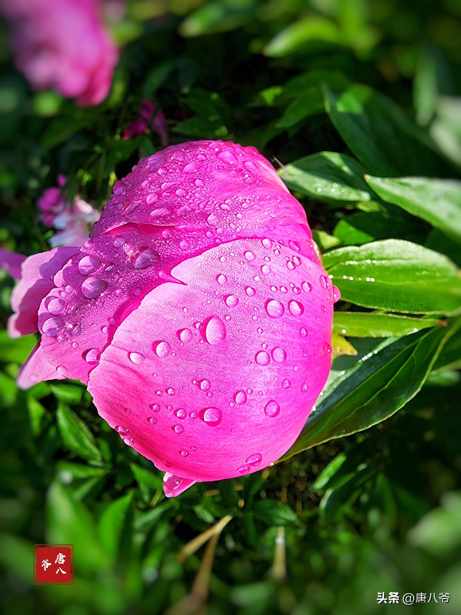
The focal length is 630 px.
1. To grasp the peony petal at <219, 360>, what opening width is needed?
6 centimeters
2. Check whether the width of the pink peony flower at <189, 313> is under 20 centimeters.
yes
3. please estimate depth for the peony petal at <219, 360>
15 centimeters
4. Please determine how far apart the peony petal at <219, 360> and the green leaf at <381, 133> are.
8 centimeters
